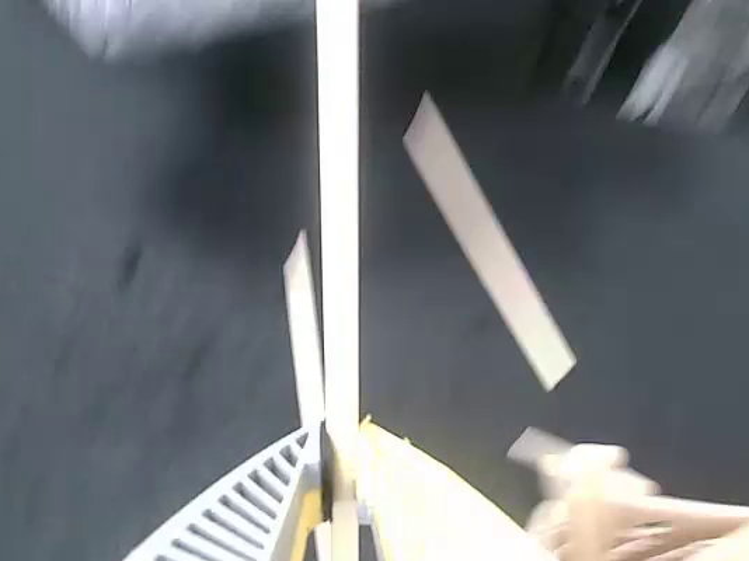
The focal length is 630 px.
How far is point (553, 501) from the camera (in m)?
0.354
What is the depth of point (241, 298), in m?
0.415
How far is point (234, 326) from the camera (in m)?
0.407
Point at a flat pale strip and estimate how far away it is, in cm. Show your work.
Location: (488, 241)
Endpoints: (465, 254), (504, 232)
Size in pixels = √((504 - 465)² + (254 - 232)²) = 45 px
True size ≈ 3.2 cm
Depth = focal length · true size / size in pixels = 630 · 3.2 / 45 = 44.8 cm
